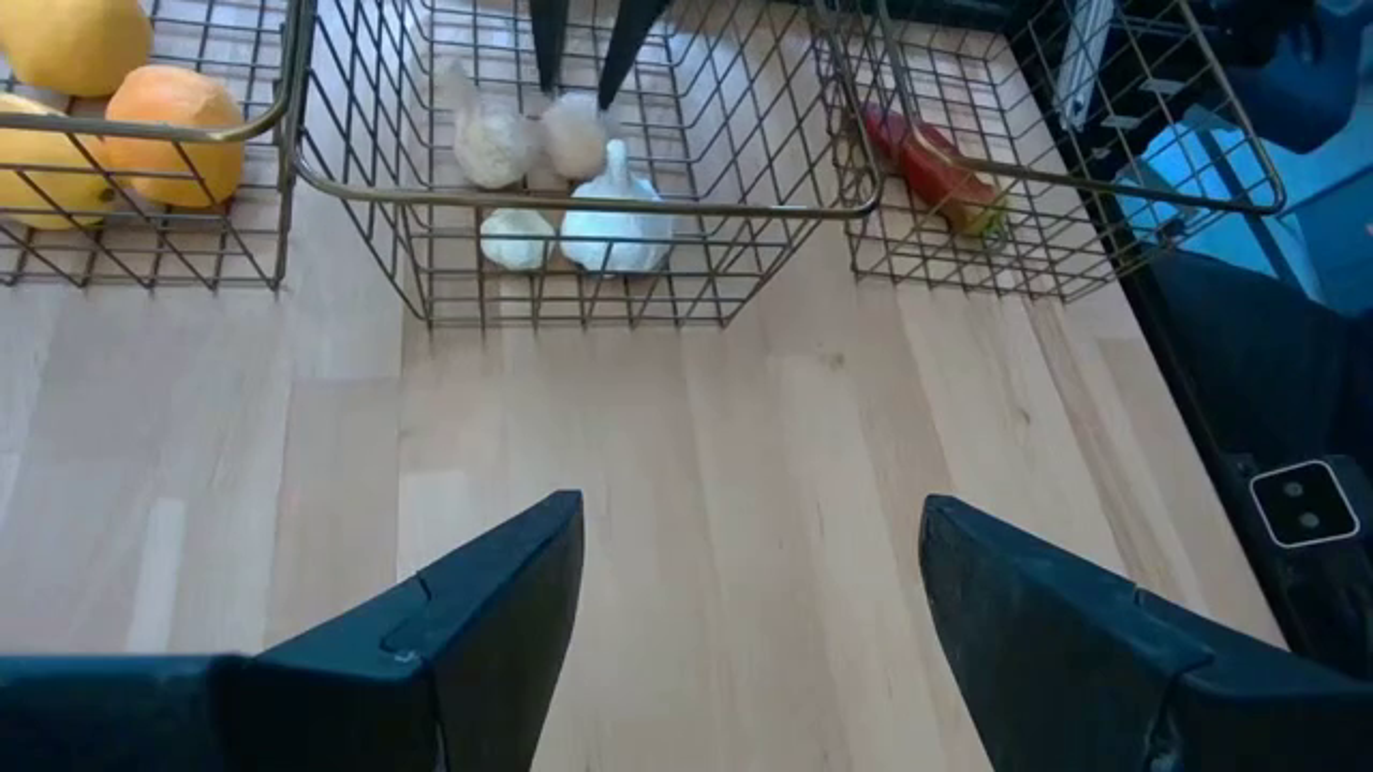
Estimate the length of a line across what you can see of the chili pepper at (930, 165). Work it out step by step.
Physical size: about 11.9 cm
Endpoints: (868, 103), (995, 230)
Size in pixels = sqrt((995 - 868)^2 + (230 - 103)^2) = 180 px
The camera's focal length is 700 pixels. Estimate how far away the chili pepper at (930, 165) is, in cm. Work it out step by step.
Depth = focal length * physical size / size in pixels = 700 * 11.9 / 180 = 46.3 cm
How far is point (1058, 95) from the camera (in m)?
0.528
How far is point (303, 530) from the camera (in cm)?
28.3
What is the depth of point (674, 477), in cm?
33.3
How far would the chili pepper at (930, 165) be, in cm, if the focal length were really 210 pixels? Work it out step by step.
Depth = focal length * physical size / size in pixels = 210 * 11.9 / 180 = 13.9 cm
